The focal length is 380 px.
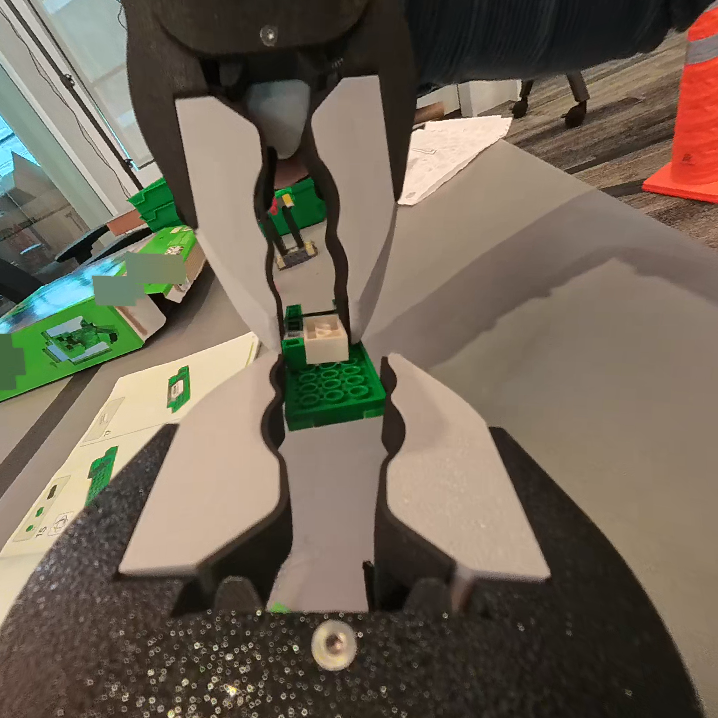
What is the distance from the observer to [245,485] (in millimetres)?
74

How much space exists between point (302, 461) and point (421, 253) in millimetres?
247

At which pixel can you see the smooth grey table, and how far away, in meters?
(609, 421), 0.185 meters

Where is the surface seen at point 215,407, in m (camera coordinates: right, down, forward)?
(-0.039, 0.013, 0.096)

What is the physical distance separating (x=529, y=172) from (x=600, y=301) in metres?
0.25

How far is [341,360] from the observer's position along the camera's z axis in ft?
0.47

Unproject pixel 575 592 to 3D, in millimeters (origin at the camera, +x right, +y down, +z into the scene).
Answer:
(34, 37, 60)

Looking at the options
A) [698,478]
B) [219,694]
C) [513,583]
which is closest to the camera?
[219,694]

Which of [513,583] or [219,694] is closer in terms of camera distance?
[219,694]

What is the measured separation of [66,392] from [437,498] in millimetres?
515

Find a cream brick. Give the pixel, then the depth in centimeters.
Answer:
(326, 335), 14.4 centimeters

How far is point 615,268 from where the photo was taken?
268mm

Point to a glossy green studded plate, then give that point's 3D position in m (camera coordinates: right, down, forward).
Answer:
(332, 394), at (-0.010, 0.012, 0.123)

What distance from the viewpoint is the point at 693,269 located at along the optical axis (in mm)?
244

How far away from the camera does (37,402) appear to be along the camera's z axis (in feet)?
1.44

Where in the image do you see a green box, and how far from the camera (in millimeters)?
[66, 338], 426 millimeters

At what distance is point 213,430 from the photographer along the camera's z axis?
0.09m

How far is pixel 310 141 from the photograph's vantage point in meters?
0.14

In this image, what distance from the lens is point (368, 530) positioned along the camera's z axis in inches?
7.01

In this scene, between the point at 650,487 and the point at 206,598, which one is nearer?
the point at 206,598
